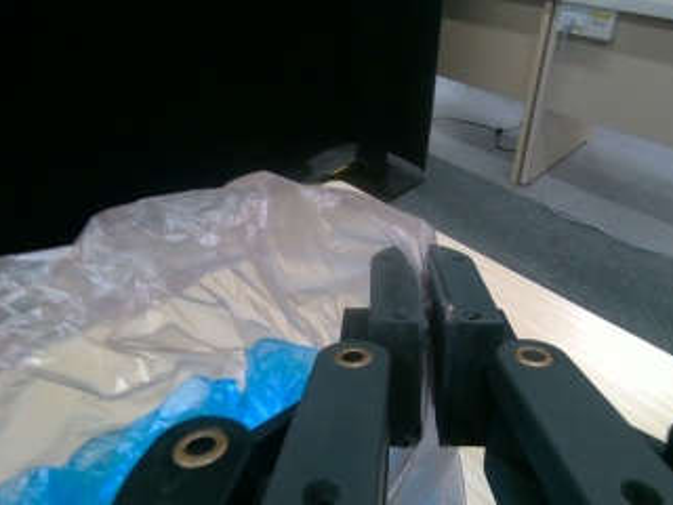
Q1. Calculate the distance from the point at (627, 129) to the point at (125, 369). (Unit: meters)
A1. 1.7 metres.

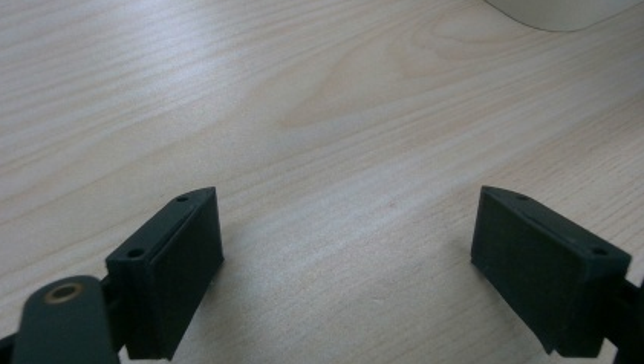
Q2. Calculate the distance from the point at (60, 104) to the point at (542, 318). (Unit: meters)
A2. 0.2 metres.

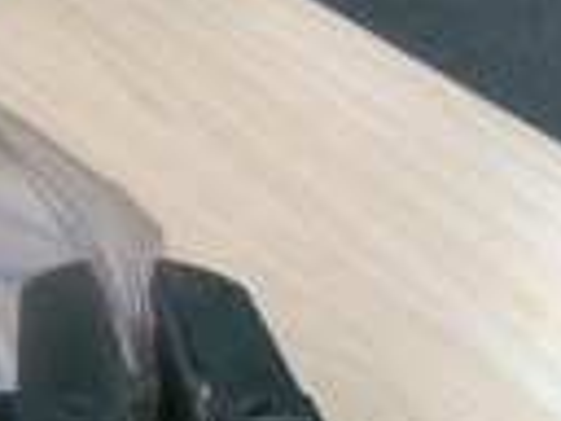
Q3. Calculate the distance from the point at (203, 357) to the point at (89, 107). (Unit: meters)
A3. 0.4 metres.

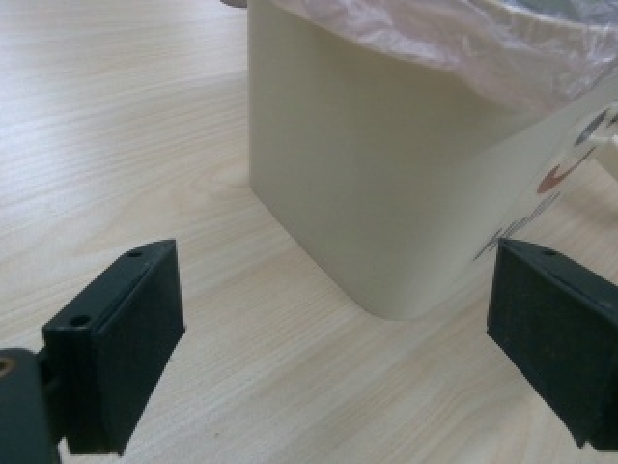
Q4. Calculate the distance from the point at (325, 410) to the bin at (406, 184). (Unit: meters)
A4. 0.1 metres.

